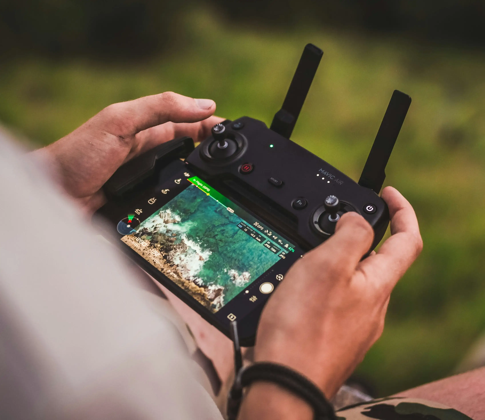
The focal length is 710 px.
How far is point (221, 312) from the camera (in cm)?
41.2
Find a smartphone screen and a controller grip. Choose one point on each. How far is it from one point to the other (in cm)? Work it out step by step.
Smartphone screen: pixel (201, 245), depth ≈ 43.4 cm
Controller grip: pixel (146, 165), depth ≈ 46.5 cm
Gap across the image ≈ 6.3 cm
Depth gap = 46.5 - 43.4 = 3.1 cm
Total distance = sqrt(gap across the image^2 + depth gap^2) = sqrt(6.3^2 + 3.1^2) = 7.0 cm
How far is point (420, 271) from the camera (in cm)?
60.0
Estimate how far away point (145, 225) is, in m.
0.445
